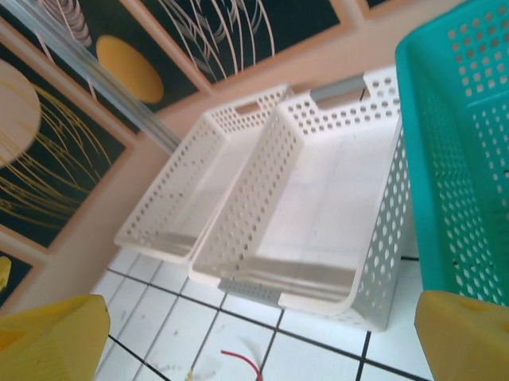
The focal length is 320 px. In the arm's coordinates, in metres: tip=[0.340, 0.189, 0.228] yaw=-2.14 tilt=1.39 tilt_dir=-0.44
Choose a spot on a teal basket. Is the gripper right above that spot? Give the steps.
Teal basket: at (453, 59)
Going straight down, the gripper lands: below the image
Offset right in the image ≈ 0.165 m
Offset up in the image ≈ 0.300 m
Image right, in the arm's axes = (cos(yaw), sin(yaw)) = (cos(-2.14), sin(-2.14)) = (-0.539, -0.842)
Image up, in the arm's axes = (-sin(yaw), cos(yaw)) = (0.842, -0.539)
Move = offset right × image right + offset up × image up = 0.165 × (-0.539, -0.842) + 0.300 × (0.842, -0.539) = (0.164, -0.301) m
New position = tip + move = (0.340, 0.189) + (0.164, -0.301) = (0.504, -0.112) m
Distance to move = √(0.164² + (-0.301)²) = 0.343 m
Lined up (within 0.02 m)? 0.343 ≥ 0.02, so no
